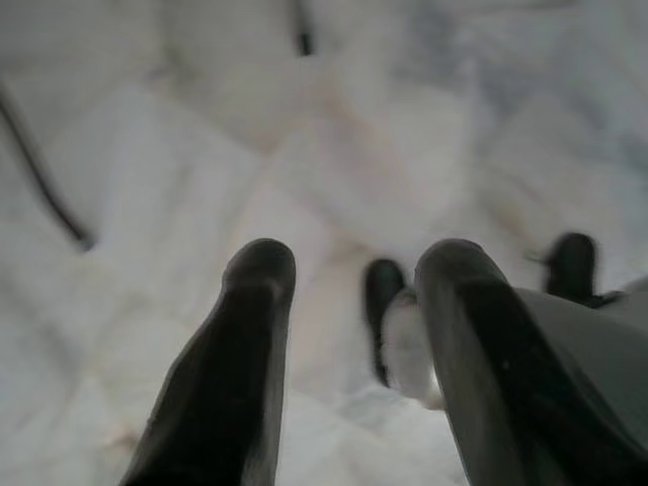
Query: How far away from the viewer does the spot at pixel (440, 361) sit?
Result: 9.3cm
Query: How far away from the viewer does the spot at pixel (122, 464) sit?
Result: 62.1cm
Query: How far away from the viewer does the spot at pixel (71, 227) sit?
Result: 60.2cm
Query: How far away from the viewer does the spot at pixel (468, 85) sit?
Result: 59.6cm
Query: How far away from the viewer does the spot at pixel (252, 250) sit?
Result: 9.4cm
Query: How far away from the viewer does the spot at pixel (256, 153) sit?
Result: 60.2cm
